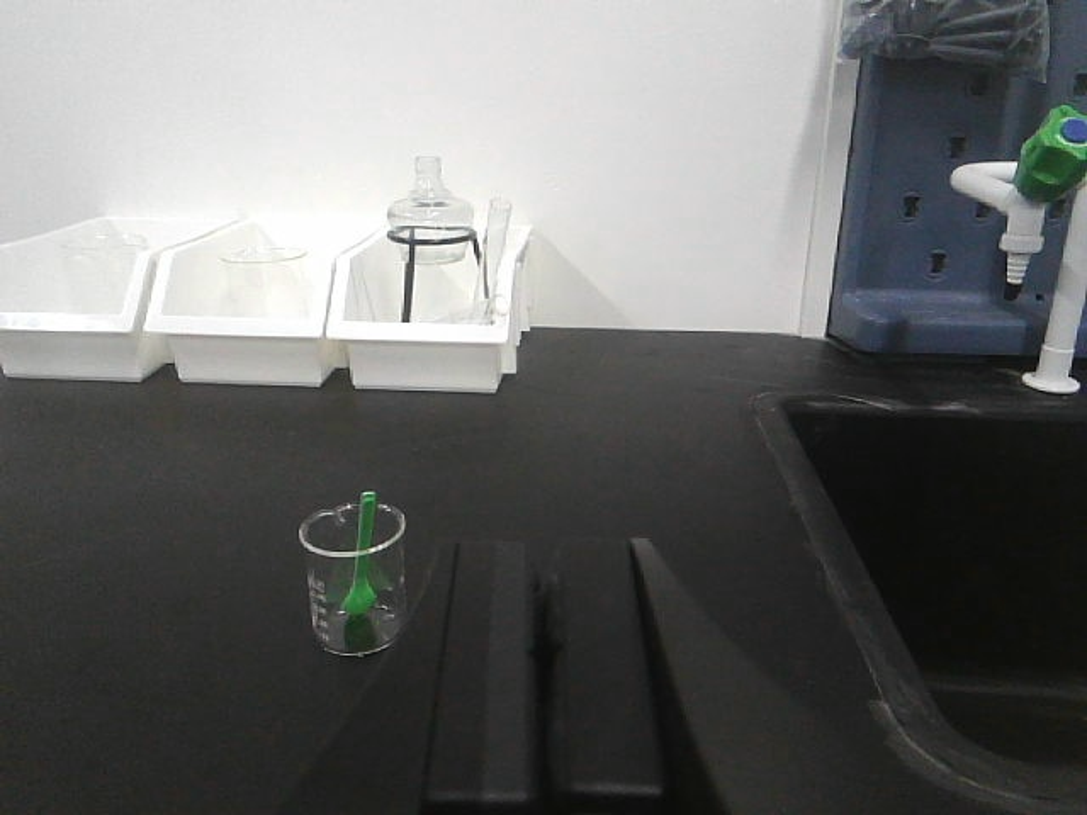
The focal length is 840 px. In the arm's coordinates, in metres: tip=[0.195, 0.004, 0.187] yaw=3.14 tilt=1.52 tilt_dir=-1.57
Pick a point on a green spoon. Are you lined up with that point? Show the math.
Green spoon: pixel (360, 598)
Where the gripper would land if lowered straight down: below the image
Offset right in the image ≈ -0.084 m
Offset up in the image ≈ 0.223 m
Image right, in the arm's axes = (cos(yaw), sin(yaw)) = (cos(3.14), sin(3.14)) = (-1.000, 0.002)
Image up, in the arm's axes = (-sin(yaw), cos(yaw)) = (-0.002, -1.000)
Move = offset right · image right + offset up · image up = -0.084 · (-1.000, 0.002) + 0.223 · (-0.002, -1.000) = (0.084, -0.223) m
New position = tip + move = (0.195, 0.004) + (0.084, -0.223) = (0.279, -0.219) m
Distance to move = √(0.084² + (-0.223)²) = 0.238 m
Lined up (within 0.02 m)? 0.238 ≥ 0.02, so no
